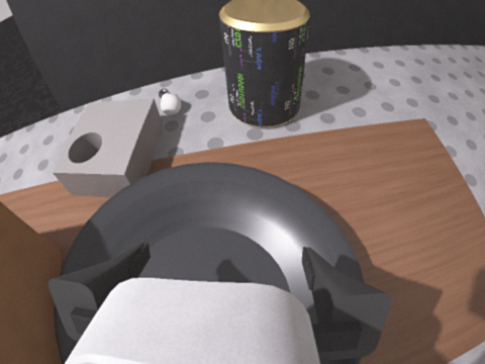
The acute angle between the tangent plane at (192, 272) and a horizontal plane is 0°.
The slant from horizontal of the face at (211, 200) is 28°.
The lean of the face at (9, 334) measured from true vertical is 0°.
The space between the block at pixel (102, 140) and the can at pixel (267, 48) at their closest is 69 millimeters.
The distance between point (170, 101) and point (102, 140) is 82 millimeters.
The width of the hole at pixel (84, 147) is 35 millimeters.
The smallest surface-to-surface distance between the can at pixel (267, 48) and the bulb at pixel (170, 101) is 49 millimeters.
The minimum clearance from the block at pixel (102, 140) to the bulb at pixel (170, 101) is 11 millimeters.
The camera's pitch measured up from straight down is 34°.
